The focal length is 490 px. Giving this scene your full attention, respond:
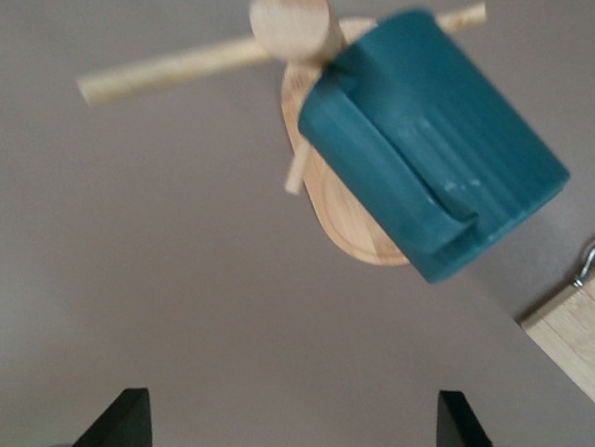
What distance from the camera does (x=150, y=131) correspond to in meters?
0.465

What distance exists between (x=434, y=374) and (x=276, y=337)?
0.547ft

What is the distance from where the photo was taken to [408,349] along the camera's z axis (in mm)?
484

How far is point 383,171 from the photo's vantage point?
0.591 ft

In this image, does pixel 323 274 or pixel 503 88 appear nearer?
pixel 503 88

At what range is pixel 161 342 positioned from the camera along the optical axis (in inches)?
20.57

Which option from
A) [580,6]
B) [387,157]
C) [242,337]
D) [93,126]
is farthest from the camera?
[242,337]

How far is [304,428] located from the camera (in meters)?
0.525

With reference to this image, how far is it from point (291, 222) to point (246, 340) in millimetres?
137

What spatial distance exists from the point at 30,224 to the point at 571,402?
0.581 metres

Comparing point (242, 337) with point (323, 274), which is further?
point (242, 337)

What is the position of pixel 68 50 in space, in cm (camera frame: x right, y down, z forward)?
(-20.8, -15.7, 45.6)

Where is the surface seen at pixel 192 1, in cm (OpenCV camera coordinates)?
(-9.0, -19.2, 43.0)

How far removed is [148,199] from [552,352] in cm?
41.6

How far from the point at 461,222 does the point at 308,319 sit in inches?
13.18

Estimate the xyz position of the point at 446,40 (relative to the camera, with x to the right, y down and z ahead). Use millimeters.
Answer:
(62, -76, 200)

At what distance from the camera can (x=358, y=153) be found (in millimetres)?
181

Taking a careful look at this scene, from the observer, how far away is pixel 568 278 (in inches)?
17.39

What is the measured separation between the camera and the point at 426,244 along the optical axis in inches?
7.16

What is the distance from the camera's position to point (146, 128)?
465 mm

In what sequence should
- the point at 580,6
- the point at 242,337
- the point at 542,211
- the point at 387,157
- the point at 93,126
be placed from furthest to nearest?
the point at 242,337, the point at 93,126, the point at 542,211, the point at 580,6, the point at 387,157

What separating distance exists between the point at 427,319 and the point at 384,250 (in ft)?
0.286

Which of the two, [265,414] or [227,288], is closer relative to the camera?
[227,288]
